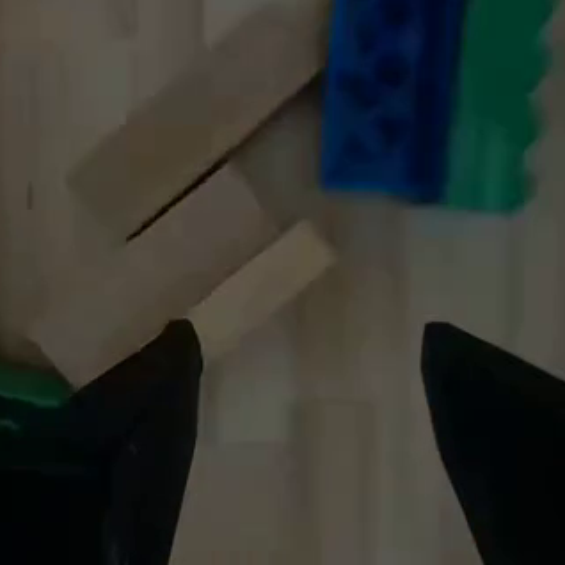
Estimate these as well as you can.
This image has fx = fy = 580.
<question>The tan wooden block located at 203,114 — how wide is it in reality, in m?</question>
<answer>0.024 m.</answer>
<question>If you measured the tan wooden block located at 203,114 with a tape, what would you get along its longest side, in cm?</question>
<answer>8.7 cm.</answer>
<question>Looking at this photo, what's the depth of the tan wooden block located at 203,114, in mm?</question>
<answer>157 mm.</answer>
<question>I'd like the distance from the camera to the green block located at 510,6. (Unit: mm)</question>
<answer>137 mm.</answer>
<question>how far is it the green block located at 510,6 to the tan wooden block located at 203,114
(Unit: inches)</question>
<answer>3.2 in.</answer>
